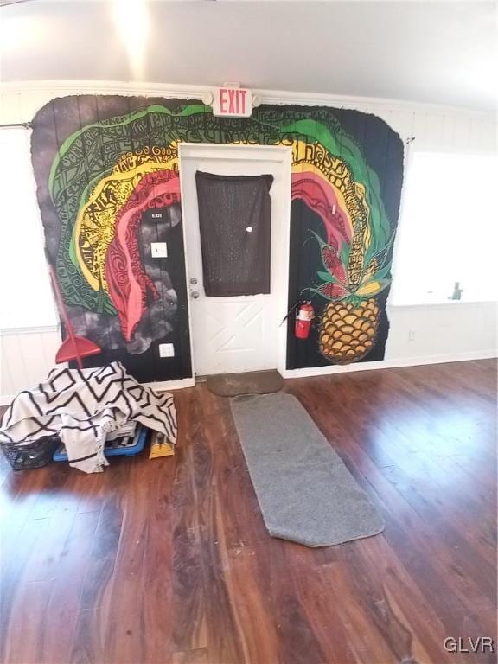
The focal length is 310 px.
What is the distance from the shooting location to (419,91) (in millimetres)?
2439

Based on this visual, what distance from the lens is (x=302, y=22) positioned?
1559mm

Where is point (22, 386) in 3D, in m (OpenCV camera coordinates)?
(-1.98, 0.48, 2.69)

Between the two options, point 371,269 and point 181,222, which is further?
point 371,269

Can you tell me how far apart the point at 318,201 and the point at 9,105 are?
95.2 inches

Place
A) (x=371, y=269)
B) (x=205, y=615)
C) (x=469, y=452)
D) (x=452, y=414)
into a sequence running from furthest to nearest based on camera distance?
(x=371, y=269), (x=452, y=414), (x=469, y=452), (x=205, y=615)

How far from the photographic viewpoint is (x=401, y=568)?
1.35 m

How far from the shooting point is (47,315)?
2.62 meters

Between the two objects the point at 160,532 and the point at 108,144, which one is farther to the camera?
the point at 108,144

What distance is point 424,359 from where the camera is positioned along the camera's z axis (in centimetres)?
341

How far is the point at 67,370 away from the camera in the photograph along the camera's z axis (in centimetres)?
221

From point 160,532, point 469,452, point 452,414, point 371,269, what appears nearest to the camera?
point 160,532

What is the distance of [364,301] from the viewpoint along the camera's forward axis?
309 cm

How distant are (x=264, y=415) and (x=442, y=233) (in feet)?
8.71

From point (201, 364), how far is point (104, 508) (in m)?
1.60

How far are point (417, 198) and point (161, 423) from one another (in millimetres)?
3115

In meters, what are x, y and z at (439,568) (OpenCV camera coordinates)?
(0.83, 1.03, 1.35)

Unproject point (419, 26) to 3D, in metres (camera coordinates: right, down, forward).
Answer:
(0.88, -1.58, 1.60)

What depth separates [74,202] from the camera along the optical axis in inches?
93.6

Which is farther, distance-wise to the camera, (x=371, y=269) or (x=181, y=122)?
(x=371, y=269)

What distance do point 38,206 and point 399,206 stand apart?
309 centimetres

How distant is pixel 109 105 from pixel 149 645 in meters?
3.08

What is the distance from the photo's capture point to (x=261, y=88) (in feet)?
7.75
